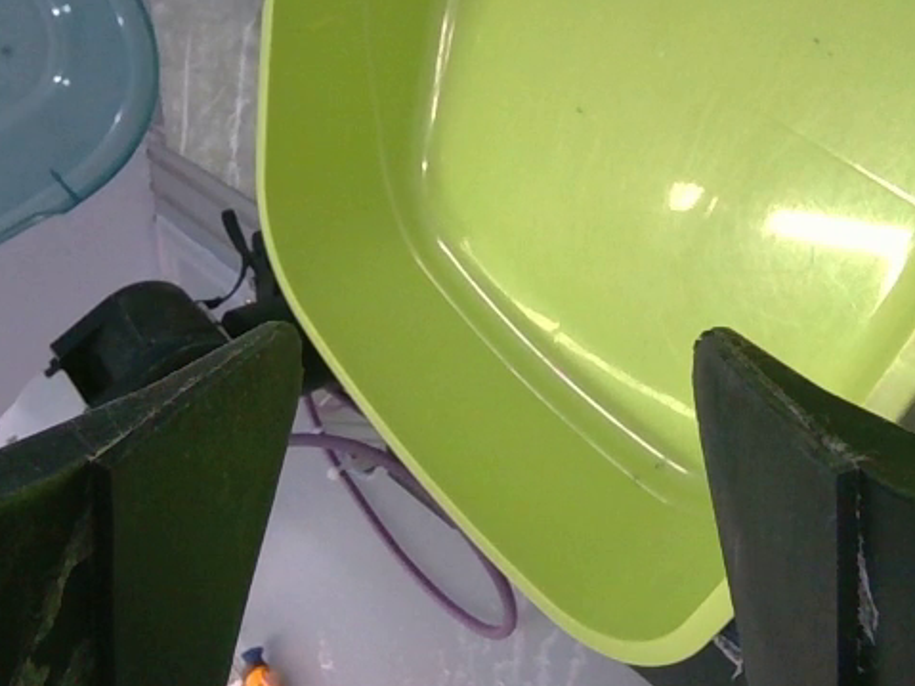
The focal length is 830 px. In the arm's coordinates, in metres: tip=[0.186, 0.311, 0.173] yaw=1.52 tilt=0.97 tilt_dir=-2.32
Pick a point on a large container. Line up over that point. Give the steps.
Large container: at (707, 35)
Going straight down, the gripper lands at: (905, 189)
Gap right in the picture ≈ -0.074 m
Gap up in the picture ≈ 0.042 m
Picture right, in the arm's axes = (cos(yaw), sin(yaw)) = (cos(1.52), sin(1.52)) = (0.051, 0.999)
Picture up, in the arm's axes = (-sin(yaw), cos(yaw)) = (-0.999, 0.051)
Move = gap right * picture right + gap up * picture up = -0.074 * (0.051, 0.999) + 0.042 * (-0.999, 0.051) = (-0.046, -0.072) m
New position = tip + move = (0.186, 0.311) + (-0.046, -0.072) = (0.140, 0.239) m
Distance to move = sqrt((-0.046)^2 + (-0.072)^2) = 0.085 m
Lined up before the move (within 0.02 m)? 0.085 >= 0.02, so no
